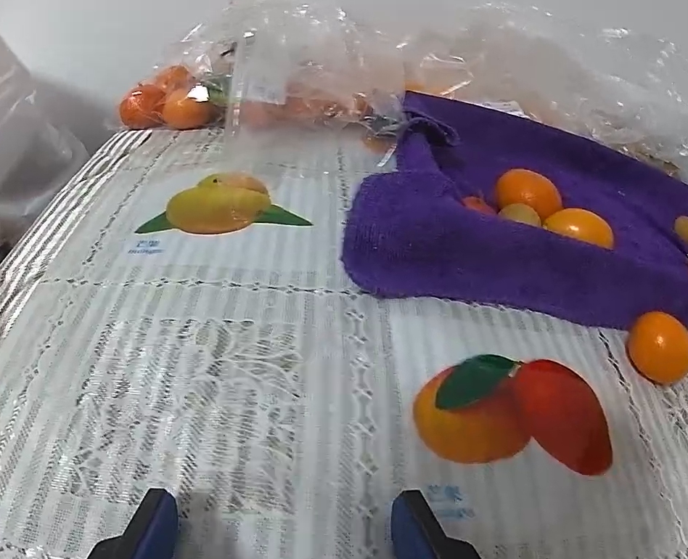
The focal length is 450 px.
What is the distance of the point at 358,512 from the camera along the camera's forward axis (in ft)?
0.369

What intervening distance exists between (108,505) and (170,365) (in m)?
0.055

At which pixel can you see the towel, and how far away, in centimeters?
(510, 260), 18.3 centimeters

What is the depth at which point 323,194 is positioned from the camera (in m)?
0.253

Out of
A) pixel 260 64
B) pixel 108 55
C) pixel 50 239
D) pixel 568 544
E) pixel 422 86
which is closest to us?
pixel 568 544

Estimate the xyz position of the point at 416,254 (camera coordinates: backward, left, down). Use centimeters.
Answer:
(-18.2, -3.0, -1.1)

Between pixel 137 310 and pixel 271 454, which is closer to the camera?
pixel 271 454

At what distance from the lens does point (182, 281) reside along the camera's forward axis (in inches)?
7.16

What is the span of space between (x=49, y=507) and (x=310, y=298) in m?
0.125

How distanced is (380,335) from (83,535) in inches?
4.89

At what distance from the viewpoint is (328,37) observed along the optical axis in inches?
12.81

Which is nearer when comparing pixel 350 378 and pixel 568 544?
pixel 568 544

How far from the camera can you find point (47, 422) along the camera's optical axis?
120 millimetres

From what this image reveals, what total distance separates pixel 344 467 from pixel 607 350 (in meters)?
0.142

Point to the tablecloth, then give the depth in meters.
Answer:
(218, 353), 0.152 meters

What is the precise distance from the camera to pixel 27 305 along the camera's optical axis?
0.537 feet

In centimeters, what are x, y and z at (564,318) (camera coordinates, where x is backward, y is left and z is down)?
(-19.4, -10.5, 1.3)

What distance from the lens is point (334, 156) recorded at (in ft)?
0.980

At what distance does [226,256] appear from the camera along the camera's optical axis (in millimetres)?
199
